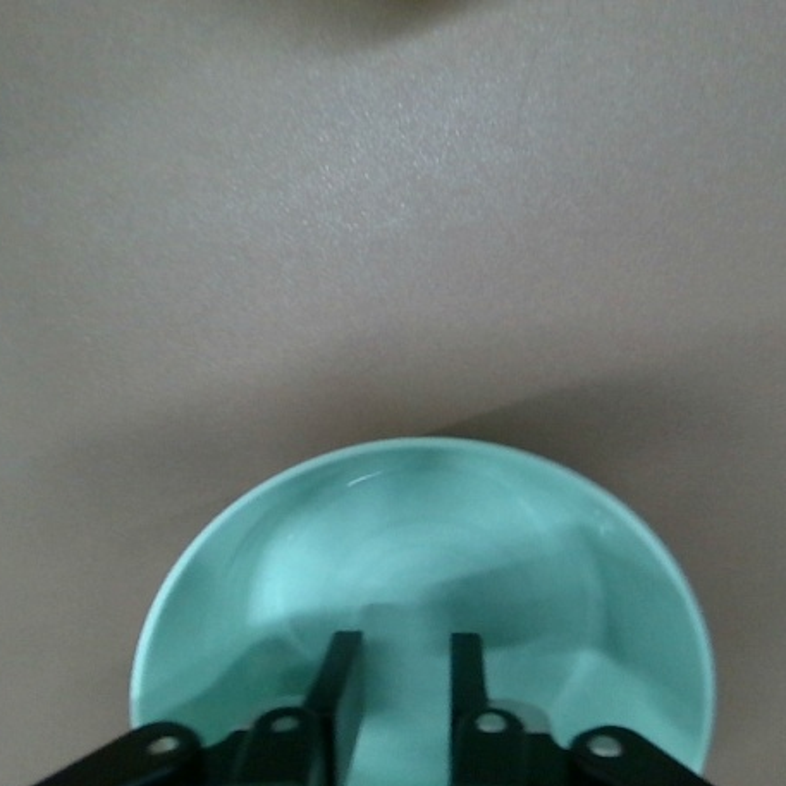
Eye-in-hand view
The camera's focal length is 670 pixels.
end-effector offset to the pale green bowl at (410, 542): 0.001 m right; 0.032 m up; 0.002 m forward
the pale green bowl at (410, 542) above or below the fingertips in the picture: above
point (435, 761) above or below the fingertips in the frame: below
